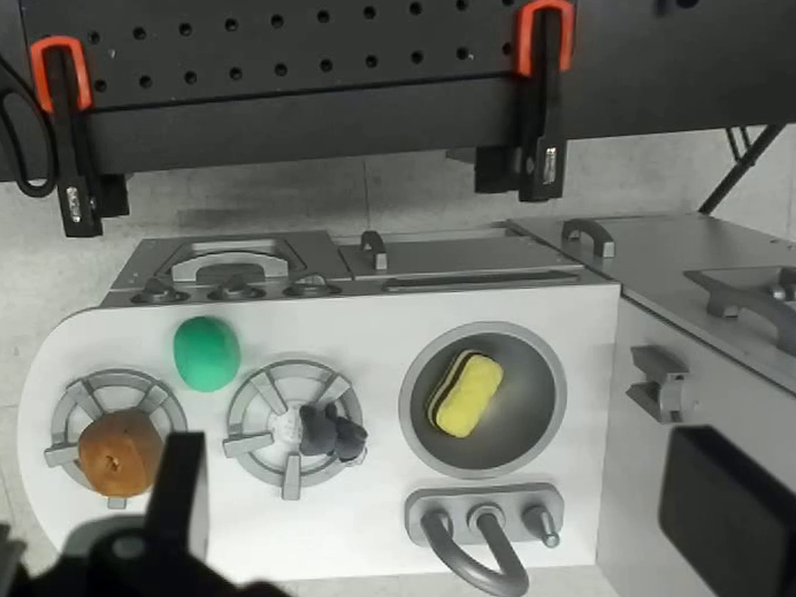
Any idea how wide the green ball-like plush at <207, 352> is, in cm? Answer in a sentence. The breadth of the green ball-like plush at <207, 352> is about 6.1 cm.
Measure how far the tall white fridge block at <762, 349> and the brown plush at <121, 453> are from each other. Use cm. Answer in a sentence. The actual distance between the tall white fridge block at <762, 349> and the brown plush at <121, 453> is close to 53.8 cm.
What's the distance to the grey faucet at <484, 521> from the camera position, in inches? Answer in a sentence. Measured from the camera, the grey faucet at <484, 521> is 33.0 in away.
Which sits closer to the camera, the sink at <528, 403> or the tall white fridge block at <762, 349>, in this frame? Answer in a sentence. For the sink at <528, 403> versus the tall white fridge block at <762, 349>, closer to the camera is the tall white fridge block.
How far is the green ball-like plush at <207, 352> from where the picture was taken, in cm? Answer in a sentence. The green ball-like plush at <207, 352> appears at a camera distance of 76.8 cm.
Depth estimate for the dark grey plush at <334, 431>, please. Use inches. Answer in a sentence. The dark grey plush at <334, 431> is at a depth of 32.3 in.
